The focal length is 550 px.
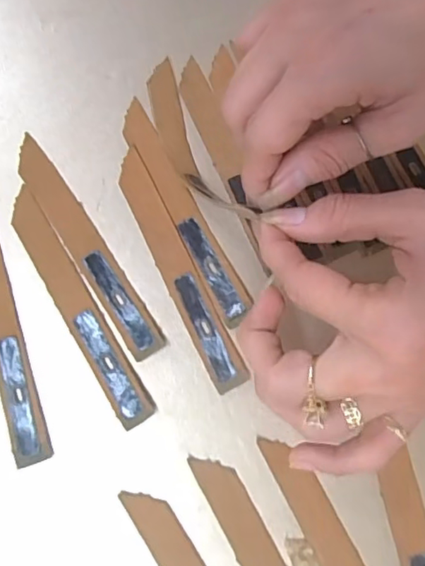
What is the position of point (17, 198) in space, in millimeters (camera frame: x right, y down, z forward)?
(-99, -43, 272)

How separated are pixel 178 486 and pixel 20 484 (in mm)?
70

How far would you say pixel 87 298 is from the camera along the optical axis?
0.268m

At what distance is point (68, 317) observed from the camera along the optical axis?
267 mm

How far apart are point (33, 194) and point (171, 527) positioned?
0.555 ft

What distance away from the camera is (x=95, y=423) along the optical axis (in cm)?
26.3

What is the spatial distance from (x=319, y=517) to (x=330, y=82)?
0.625 ft

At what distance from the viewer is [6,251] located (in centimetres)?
26.8

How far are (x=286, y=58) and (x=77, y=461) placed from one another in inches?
7.71

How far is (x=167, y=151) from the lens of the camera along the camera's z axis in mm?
274

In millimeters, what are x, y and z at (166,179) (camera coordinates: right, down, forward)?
(-24, -53, 274)

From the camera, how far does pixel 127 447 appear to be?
0.262 meters

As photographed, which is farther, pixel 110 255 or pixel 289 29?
pixel 110 255

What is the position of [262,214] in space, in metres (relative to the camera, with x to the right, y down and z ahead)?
(0.021, -0.030, 0.231)

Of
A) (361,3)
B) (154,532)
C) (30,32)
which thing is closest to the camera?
(361,3)

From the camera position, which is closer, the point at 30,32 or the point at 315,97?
the point at 315,97

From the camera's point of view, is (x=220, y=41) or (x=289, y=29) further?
(x=220, y=41)

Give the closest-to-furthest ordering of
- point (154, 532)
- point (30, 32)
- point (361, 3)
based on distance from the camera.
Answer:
1. point (361, 3)
2. point (154, 532)
3. point (30, 32)

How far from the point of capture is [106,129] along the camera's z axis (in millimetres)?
282

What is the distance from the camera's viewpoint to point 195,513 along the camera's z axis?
0.261 m

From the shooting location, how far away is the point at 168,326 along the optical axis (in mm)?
271

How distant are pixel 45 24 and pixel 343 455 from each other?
26.0 cm

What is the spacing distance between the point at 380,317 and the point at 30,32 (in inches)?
9.35
